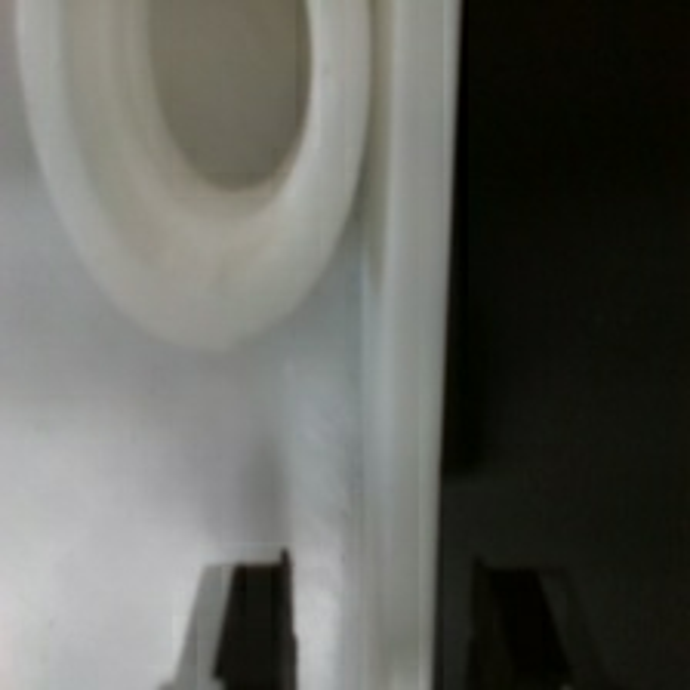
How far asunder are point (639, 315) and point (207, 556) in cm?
8.7

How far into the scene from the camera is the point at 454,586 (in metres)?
0.10

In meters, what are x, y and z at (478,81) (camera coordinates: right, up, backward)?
(0.023, 0.025, -0.085)

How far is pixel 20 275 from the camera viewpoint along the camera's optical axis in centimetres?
8.4

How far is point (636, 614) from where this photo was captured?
11.2 cm

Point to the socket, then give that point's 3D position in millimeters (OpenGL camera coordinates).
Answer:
[170,278], at (-26, 5, -72)

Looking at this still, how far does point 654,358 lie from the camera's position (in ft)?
0.33

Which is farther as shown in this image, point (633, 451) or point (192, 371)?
point (633, 451)

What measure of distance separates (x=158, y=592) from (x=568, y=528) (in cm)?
8.3

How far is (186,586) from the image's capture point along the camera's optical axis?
0.285ft

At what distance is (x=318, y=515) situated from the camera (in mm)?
87

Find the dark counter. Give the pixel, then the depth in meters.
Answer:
[586,309], 0.095 meters

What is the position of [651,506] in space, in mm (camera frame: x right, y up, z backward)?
(66, -21, -107)

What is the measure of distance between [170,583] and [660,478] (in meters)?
0.10

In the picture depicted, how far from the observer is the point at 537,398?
0.10 m

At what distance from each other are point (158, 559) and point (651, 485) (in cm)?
10.1

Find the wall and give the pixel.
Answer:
(417, 371)

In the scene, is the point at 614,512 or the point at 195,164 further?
the point at 614,512

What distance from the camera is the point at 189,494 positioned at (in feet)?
0.28
